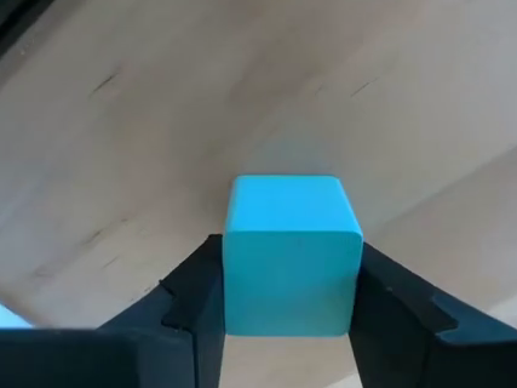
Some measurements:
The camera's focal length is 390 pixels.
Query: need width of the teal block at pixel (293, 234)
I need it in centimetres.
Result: Roughly 3.0 centimetres.
